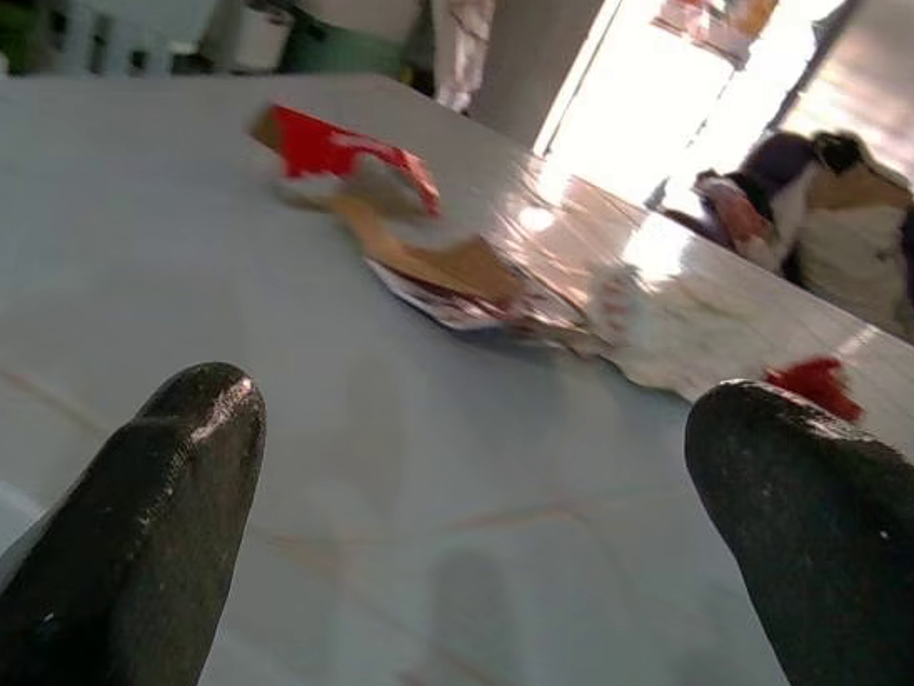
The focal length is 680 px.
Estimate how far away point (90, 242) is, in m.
0.285
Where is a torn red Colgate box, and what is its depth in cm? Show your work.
Position in the image: (317, 147)
Edge pixels: (251, 134), (439, 204)
Span in the image = √((439 − 251)² + (204 − 134)²) = 201 px
Physical span ≈ 12.7 cm
Depth = focal length × physical span ÷ span in the image = 680 × 12.7 ÷ 201 = 43.0 cm
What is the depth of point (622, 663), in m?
0.209
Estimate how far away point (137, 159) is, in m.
0.370
